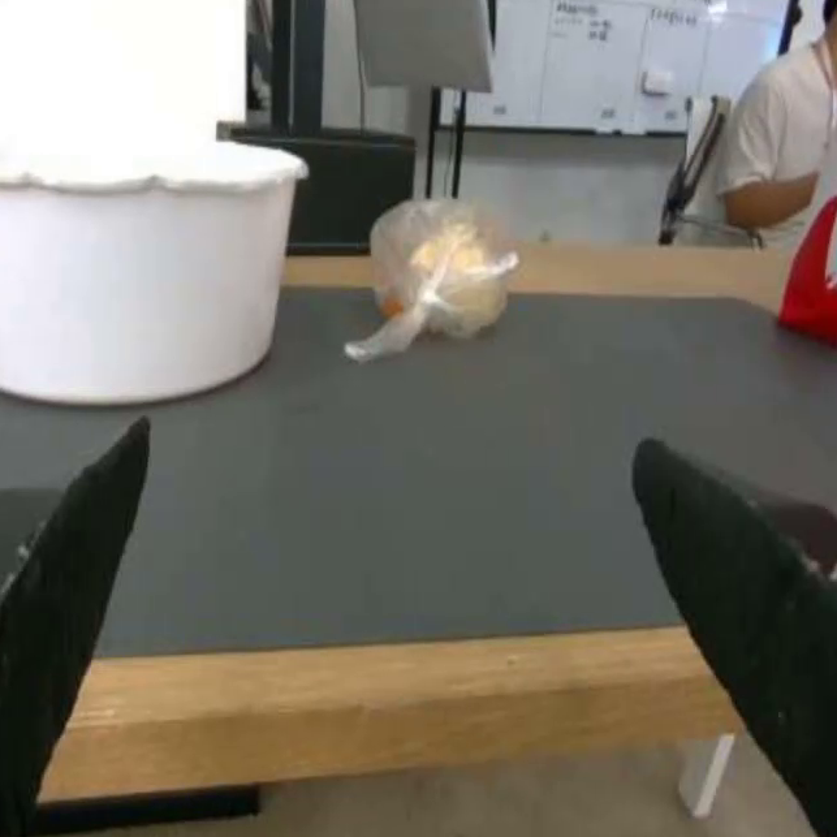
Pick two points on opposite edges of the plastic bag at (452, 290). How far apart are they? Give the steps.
True size ≈ 9.5 cm
Edges: (374, 273), (505, 303)
Size in the image = √((505 − 374)² + (303 − 273)²) = 134 px
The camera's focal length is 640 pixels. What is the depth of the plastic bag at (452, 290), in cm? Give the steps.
Distance from the camera = focal length × true size / size in the image = 640 × 9.5 / 134 = 45.4 cm
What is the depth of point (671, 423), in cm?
35.5
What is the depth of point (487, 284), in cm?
43.6
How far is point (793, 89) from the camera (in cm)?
185.4
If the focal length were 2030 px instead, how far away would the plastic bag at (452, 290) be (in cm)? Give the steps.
Distance from the camera = focal length × true size / size in the image = 2030 × 9.5 / 134 = 143.9 cm
